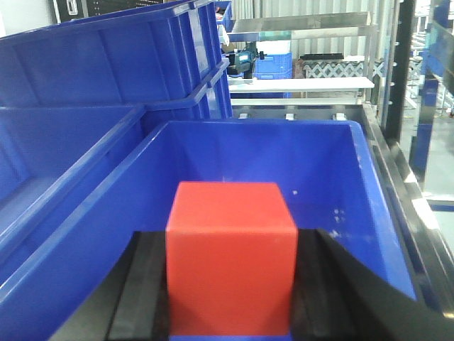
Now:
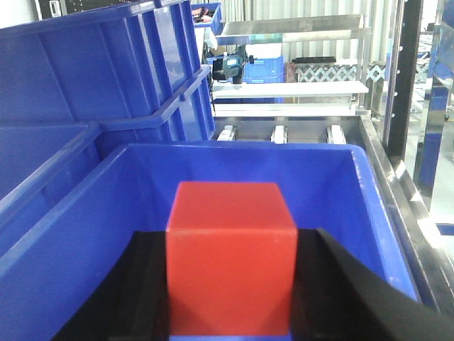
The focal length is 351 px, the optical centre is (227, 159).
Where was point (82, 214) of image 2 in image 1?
[139, 171]
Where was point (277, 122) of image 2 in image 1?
[287, 110]
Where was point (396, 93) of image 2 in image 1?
[393, 83]
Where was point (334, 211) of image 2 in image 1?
[335, 176]
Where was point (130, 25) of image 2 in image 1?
[172, 24]
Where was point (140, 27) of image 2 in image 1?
[179, 25]
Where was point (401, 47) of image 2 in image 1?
[397, 43]
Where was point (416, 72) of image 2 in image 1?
[411, 68]
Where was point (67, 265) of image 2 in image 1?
[130, 207]
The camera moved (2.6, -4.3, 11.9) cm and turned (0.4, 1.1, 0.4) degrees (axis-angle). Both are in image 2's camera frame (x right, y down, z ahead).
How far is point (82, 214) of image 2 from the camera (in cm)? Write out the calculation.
In image 1: (139, 171)
Lens distortion: small
With the camera's turn undone = (139, 171) rotated by (-0.4, -1.1, -0.4) degrees = (132, 174)
Disparity in x = 132 − 82 = 50 px
Pixels from centre = 132 − 227 = -95 px
Depth = (focal length × move right − pixels from centre × move ahead) ÷ disparity = (351 × 2.6 − (-95) × 11.9) ÷ 50 = (912.6 − (-1130.5)) ÷ 50 = 2043.1 ÷ 50 = 40.9 cm
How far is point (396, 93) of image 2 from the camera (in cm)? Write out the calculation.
In image 1: (393, 83)
Lens distortion: small
With the camera's turn undone = (393, 83) rotated by (-0.4, -1.1, -0.4) degrees = (384, 85)
Disparity in x = 384 − 396 = -12 px
Pixels from centre = 384 − 227 = 157 px
Depth = (focal length × move right − pixels from centre × move ahead) ÷ disparity = (351 × 2.6 − 157 × 11.9) ÷ (-12) = (912.6 − 1868.3) ÷ (-12) = -955.7 ÷ (-12) = 79.6 cm
